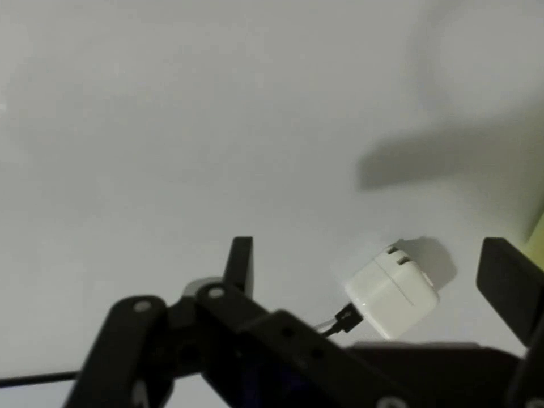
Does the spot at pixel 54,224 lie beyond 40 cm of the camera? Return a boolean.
false
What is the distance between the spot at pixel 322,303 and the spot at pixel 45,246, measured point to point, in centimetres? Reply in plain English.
approx 17.4 cm
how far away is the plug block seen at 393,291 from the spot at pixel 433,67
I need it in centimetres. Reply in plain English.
Approximately 14.2 cm.
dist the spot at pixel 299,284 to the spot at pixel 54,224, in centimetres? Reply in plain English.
~14.9 cm
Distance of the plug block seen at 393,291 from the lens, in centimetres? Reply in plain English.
The plug block seen at 393,291 sits about 27.1 cm away.
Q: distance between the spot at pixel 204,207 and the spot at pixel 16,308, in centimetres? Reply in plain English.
They're about 11.2 cm apart.
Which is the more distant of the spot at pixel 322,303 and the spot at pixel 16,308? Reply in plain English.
The more distant is the spot at pixel 322,303.
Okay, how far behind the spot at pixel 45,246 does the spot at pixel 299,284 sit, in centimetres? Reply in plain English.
The spot at pixel 299,284 is 5.7 cm farther back.
